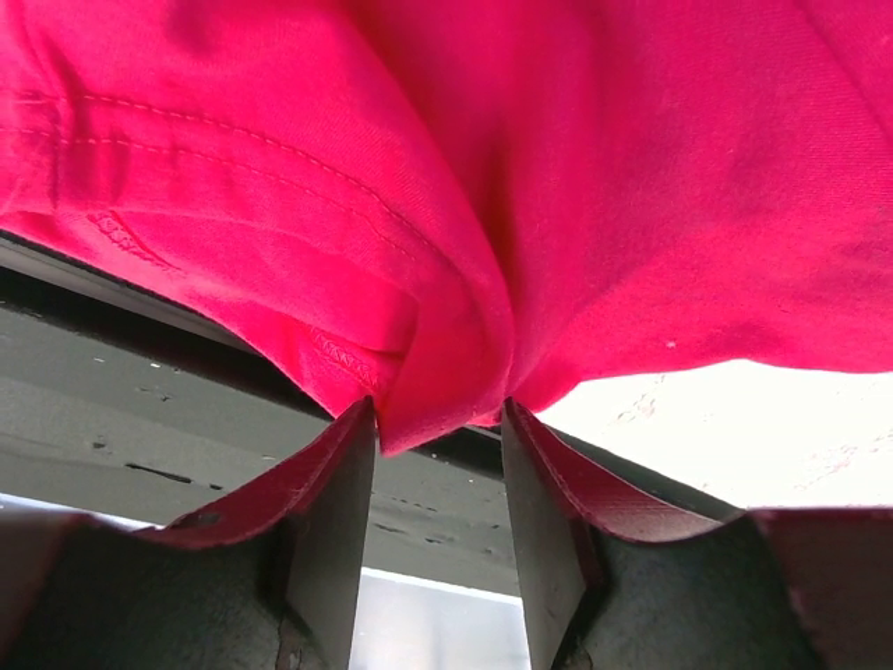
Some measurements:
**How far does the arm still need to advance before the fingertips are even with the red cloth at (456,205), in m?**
0.006 m more.

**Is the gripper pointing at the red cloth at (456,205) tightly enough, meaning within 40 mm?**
Nope

